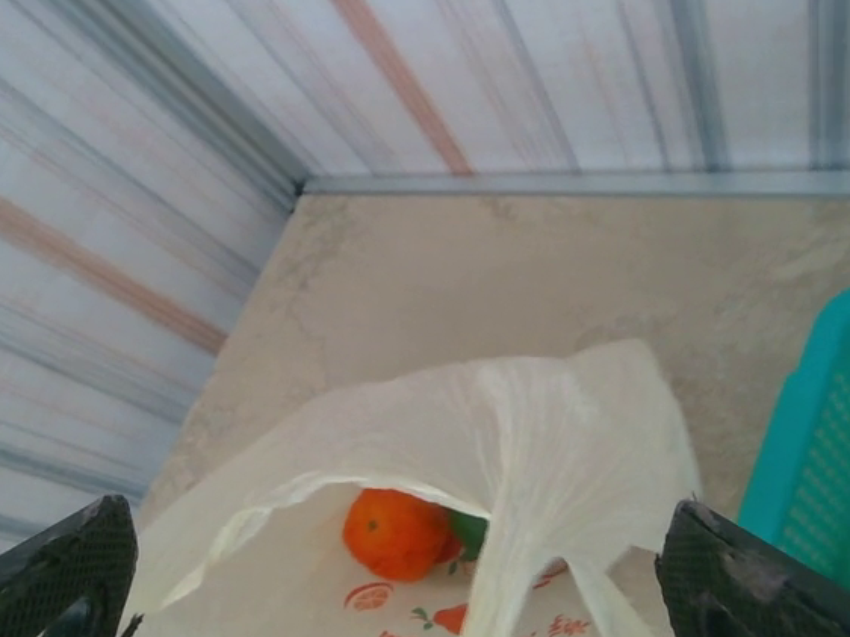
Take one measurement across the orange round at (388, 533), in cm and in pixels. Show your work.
True span ≈ 7.2 cm
Endpoints: (347, 519), (440, 551)
Span in pixels = √((440 − 347)² + (551 − 519)²) = 98 px
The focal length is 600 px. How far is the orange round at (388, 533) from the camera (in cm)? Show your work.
Distance from the camera = focal length × true span ÷ span in pixels = 600 × 7.2 ÷ 98 = 44.1 cm
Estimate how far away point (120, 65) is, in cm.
68.0
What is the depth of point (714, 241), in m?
0.469
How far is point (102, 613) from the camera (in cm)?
8.1
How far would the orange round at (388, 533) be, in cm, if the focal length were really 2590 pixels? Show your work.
Distance from the camera = focal length × true span ÷ span in pixels = 2590 × 7.2 ÷ 98 = 190.3 cm
